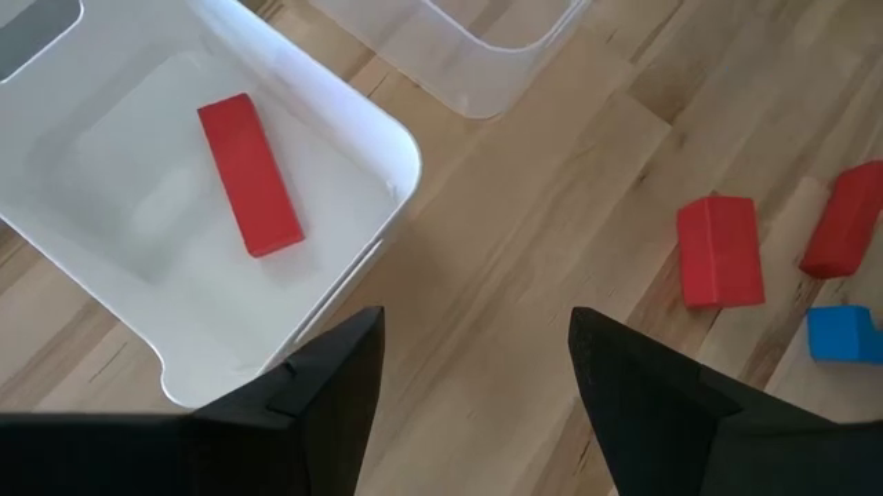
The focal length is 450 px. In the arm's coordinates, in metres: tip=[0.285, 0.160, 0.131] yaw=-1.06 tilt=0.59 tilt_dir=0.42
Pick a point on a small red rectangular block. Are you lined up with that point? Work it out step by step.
Small red rectangular block: at (845, 229)
Going straight down, the gripper lands at: (447, 348)
Offset right in the image ≈ 0.231 m
Offset up in the image ≈ 0.068 m
Image right, in the arm's axes = (cos(yaw), sin(yaw)) = (cos(-1.06), sin(-1.06)) = (0.489, -0.872)
Image up, in the arm's axes = (-sin(yaw), cos(yaw)) = (0.872, 0.489)
Move = offset right · image right + offset up · image up = 0.231 · (0.489, -0.872) + 0.068 · (0.872, 0.489) = (0.172, -0.168) m
Target = tip + move = (0.285, 0.160) + (0.172, -0.168) = (0.457, -0.008) m
Length of the move = √(0.172² + (-0.168)²) = 0.240 m
Lined up (within 0.02 m)? 0.240 ≥ 0.02, so no
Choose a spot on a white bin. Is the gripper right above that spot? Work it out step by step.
White bin: at (115, 200)
Going straight down, the gripper lands at: (447, 348)
Offset right in the image ≈ -0.189 m
Offset up in the image ≈ 0.081 m
Image right, in the arm's axes = (cos(yaw), sin(yaw)) = (cos(-1.06), sin(-1.06)) = (0.489, -0.872)
Image up, in the arm's axes = (-sin(yaw), cos(yaw)) = (0.872, 0.489)
Move = offset right · image right + offset up · image up = -0.189 · (0.489, -0.872) + 0.081 · (0.872, 0.489) = (-0.022, 0.204) m
Target = tip + move = (0.285, 0.160) + (-0.022, 0.204) = (0.263, 0.364) m
Length of the move = √((-0.022)² + 0.204²) = 0.205 m
Lined up (within 0.02 m)? 0.205 ≥ 0.02, so no
